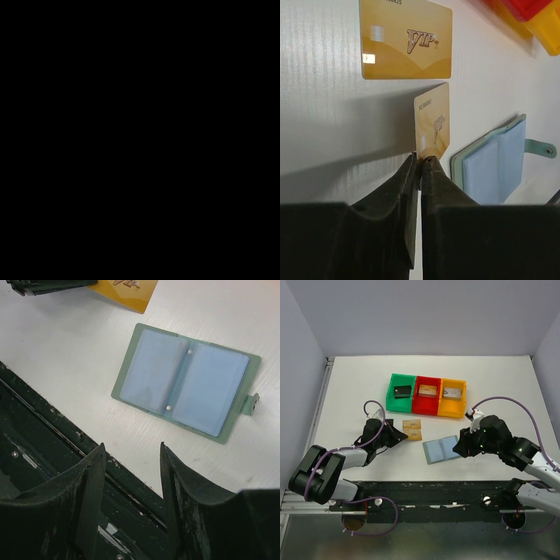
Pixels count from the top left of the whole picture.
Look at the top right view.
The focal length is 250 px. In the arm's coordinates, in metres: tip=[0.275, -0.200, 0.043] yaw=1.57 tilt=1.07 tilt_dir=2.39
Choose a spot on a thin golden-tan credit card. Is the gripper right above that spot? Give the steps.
Thin golden-tan credit card: at (433, 120)
Spot straight below the gripper: (390, 153)
Offset right in the picture: about 0.021 m
Offset up in the picture: about 0.021 m
Picture right, in the arm's axes = (cos(yaw), sin(yaw)) = (cos(1.57), sin(1.57)) = (0.001, 1.000)
Picture up, in the arm's axes = (-sin(yaw), cos(yaw)) = (-1.000, 0.001)
Move = offset right * picture right + offset up * picture up = 0.021 * (0.001, 1.000) + 0.021 * (-1.000, 0.001) = (-0.021, 0.021) m
Goal = tip + move = (0.275, -0.200) + (-0.021, 0.021) = (0.254, -0.179) m
Distance to move = sqrt((-0.021)^2 + 0.021^2) = 0.030 m
Lined up (within 0.02 m)? 0.030 >= 0.02, so no
